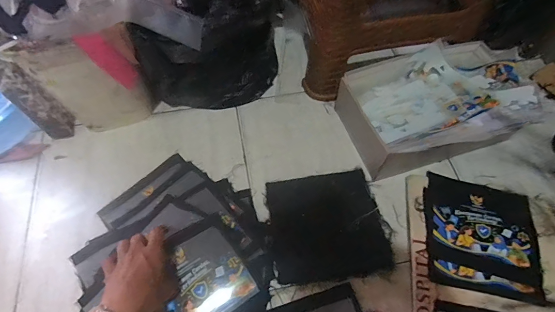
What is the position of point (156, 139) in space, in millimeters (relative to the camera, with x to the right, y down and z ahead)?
(-239, -32, 676)

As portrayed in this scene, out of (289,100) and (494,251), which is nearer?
(494,251)

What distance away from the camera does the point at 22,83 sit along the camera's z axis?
546 mm

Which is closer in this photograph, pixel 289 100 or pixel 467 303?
pixel 467 303

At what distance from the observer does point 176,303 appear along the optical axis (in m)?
0.509

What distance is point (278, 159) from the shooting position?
66.5 cm

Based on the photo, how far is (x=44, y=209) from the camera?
0.600 meters

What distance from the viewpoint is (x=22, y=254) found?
563 mm

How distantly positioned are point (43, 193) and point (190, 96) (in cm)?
31.8

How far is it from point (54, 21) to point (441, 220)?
66.9cm

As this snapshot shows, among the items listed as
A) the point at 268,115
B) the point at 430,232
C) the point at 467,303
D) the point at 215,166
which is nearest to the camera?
the point at 467,303

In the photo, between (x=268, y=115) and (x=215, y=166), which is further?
(x=268, y=115)

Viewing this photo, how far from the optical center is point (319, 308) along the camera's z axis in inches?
20.66

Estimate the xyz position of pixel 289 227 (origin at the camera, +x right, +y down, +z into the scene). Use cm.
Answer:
(2.0, 12.3, 59.1)

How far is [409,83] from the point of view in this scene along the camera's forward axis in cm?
68.8

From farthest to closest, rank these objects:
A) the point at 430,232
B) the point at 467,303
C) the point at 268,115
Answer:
the point at 268,115 → the point at 430,232 → the point at 467,303

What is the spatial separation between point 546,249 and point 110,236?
2.346ft

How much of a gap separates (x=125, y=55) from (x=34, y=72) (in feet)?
0.438

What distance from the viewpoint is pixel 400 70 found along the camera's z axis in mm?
683

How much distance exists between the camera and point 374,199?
2.013ft

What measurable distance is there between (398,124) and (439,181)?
12.8cm

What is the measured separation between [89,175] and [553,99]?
951mm

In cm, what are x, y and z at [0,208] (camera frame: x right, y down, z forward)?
(-48.8, 9.2, 60.1)
